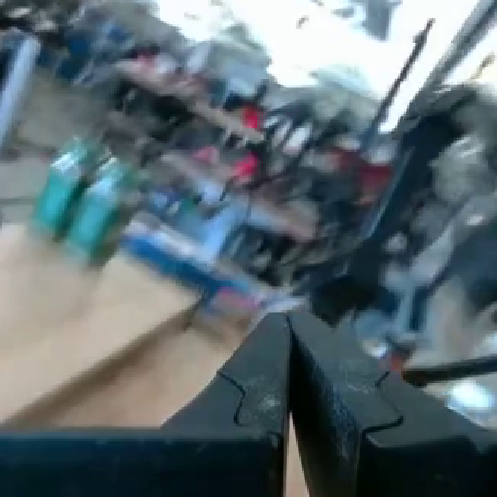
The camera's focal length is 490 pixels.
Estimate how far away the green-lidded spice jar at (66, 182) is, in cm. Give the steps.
True size ≈ 10.8 cm
Opposite edges: (42, 231), (87, 141)
Apparent size = √((87 − 42)² + (231 − 141)²) = 101 px
Depth = focal length × true size ÷ apparent size = 490 × 10.8 ÷ 101 = 52.4 cm
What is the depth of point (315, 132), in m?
2.901
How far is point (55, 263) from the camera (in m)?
0.486
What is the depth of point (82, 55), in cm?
406.8
